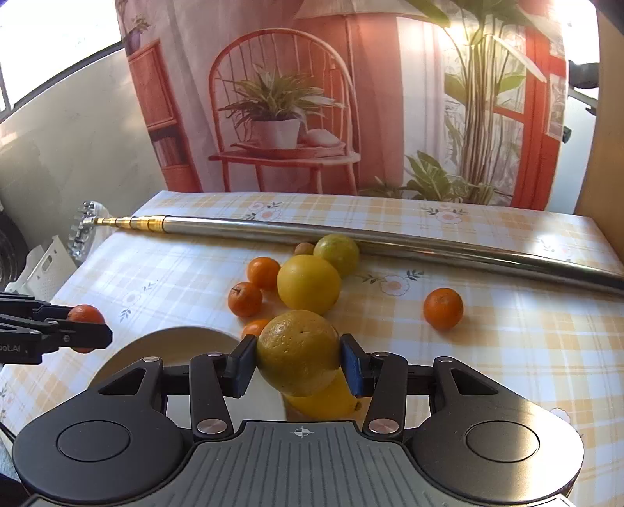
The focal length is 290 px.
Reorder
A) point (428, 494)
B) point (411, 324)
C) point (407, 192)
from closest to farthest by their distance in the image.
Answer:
point (428, 494) → point (411, 324) → point (407, 192)

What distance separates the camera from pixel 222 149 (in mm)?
810

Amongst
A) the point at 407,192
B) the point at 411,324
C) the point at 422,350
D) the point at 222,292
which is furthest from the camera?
the point at 407,192

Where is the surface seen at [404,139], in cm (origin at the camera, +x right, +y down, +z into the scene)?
(24.3, -31.1, 59.7)

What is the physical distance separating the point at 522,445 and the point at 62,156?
1.514m

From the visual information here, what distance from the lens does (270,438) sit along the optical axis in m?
0.054

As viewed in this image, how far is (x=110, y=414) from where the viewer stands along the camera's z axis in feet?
0.176

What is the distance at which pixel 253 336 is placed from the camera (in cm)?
13.2

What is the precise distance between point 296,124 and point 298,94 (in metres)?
0.085

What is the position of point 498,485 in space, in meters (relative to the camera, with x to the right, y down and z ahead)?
(0.037, 0.040, 0.034)

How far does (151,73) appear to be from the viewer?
2.202 ft

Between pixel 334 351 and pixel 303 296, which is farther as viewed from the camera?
pixel 303 296

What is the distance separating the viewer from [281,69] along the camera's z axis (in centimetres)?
57.5

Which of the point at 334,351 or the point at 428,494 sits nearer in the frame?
the point at 428,494

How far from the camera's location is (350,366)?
0.108m

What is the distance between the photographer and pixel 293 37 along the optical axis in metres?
0.504

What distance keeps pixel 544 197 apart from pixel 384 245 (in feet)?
1.774

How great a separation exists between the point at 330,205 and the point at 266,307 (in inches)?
8.33

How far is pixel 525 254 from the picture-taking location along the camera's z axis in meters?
0.252

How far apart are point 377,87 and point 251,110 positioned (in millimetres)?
337

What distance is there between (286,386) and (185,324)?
8.19 inches

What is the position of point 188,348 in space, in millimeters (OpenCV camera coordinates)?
(-103, 70, 252)
